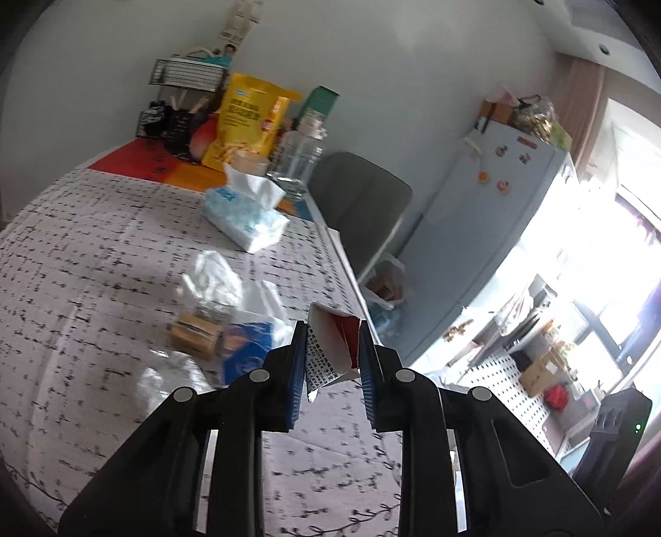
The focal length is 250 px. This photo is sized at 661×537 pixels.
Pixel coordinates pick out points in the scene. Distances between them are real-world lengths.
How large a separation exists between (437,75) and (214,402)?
132.1 centimetres

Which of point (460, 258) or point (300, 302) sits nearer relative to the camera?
point (300, 302)

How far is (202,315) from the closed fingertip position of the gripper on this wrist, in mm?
175

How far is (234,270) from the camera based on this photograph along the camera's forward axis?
1.185ft

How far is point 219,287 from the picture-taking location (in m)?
0.269

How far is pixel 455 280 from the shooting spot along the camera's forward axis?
108.7 cm

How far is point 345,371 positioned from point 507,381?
98.83 inches

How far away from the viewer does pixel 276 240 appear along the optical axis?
46.8cm

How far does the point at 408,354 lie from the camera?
4.081ft

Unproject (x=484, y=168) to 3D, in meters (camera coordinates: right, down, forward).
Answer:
(0.732, -0.455, 0.982)

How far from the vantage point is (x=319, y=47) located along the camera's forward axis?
703 millimetres

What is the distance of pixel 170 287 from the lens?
0.278 metres

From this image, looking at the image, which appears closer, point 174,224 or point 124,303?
point 124,303

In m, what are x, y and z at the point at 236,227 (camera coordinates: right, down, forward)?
(-0.153, -0.062, 0.397)

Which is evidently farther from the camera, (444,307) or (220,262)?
(444,307)

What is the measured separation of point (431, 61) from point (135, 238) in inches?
49.77

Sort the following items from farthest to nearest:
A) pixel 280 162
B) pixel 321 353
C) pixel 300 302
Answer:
pixel 280 162, pixel 300 302, pixel 321 353

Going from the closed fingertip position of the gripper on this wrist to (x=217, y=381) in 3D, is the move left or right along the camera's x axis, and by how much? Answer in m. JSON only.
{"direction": "left", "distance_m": 0.111}

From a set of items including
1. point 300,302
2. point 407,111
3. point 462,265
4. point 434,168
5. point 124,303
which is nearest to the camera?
point 124,303

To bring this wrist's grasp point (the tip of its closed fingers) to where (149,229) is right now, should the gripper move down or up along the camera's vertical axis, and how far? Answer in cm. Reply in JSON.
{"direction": "up", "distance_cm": 9.1}

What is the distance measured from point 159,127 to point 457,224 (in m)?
1.315

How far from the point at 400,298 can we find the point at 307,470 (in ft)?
3.883

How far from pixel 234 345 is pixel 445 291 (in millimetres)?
1100

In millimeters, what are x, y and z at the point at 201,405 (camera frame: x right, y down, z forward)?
(-43, 48, 69)

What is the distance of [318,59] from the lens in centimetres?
73.7

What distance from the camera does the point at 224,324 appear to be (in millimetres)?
258

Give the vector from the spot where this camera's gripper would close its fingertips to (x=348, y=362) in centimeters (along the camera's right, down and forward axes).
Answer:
(1.0, 1.6, -0.4)
